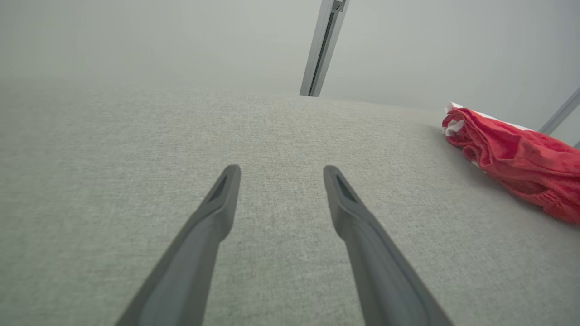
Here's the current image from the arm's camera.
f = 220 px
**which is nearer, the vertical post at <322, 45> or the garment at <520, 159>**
garment

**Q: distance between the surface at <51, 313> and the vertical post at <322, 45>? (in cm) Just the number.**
66.6

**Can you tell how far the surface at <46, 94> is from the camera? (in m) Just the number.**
0.219

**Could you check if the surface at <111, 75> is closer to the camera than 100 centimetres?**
Yes.

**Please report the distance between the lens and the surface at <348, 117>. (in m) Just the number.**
0.302

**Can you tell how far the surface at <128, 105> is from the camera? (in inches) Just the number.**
8.9

